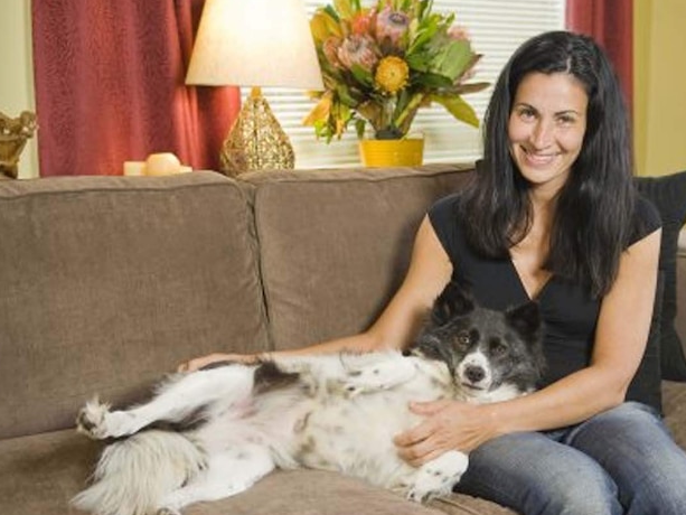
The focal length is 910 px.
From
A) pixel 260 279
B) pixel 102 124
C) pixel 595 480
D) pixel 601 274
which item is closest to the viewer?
pixel 595 480

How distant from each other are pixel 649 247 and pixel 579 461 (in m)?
0.53

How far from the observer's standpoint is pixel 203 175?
2177 millimetres

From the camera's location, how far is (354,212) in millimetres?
2276

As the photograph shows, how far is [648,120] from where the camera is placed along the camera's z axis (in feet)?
13.9

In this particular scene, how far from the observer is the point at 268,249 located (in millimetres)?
2165

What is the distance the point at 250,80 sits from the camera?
102 inches

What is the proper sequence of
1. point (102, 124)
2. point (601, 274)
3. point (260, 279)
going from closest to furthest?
point (601, 274) → point (260, 279) → point (102, 124)

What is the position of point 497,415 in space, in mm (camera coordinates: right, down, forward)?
(300, 308, 1743)

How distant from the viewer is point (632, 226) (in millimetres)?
1869

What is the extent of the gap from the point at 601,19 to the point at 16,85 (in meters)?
2.43

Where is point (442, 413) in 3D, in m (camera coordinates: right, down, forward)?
(0.19, 0.30, 1.73)

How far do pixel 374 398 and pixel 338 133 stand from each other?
1426 mm

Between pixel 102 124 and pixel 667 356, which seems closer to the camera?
pixel 667 356

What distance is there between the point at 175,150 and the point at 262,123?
312mm

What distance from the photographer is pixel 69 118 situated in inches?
107

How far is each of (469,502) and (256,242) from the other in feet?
2.78

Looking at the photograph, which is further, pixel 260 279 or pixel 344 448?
pixel 260 279

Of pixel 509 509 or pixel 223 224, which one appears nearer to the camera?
pixel 509 509

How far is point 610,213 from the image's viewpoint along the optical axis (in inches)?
72.8

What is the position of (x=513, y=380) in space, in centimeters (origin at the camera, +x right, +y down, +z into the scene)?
(35, 26, 187)

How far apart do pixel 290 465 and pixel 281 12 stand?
1428 millimetres

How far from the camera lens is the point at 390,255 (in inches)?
89.9
